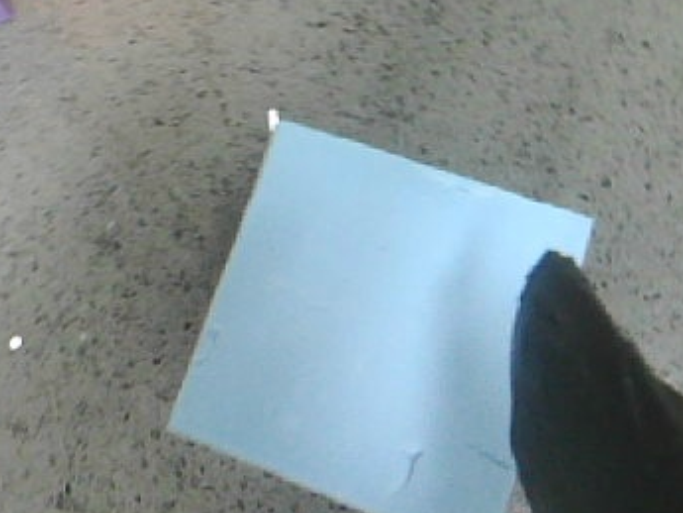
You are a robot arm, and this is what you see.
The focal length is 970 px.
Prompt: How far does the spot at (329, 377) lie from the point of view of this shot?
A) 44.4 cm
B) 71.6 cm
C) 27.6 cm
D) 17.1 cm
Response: D

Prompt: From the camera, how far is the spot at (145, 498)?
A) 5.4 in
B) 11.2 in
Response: B

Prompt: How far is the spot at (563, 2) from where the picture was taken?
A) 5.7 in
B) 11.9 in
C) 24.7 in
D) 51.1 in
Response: B

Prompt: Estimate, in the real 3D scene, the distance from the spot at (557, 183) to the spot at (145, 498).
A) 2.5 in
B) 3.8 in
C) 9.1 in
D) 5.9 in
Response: D

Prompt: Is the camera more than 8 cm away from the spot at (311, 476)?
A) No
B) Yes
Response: B

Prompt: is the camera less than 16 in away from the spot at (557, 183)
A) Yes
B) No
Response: A

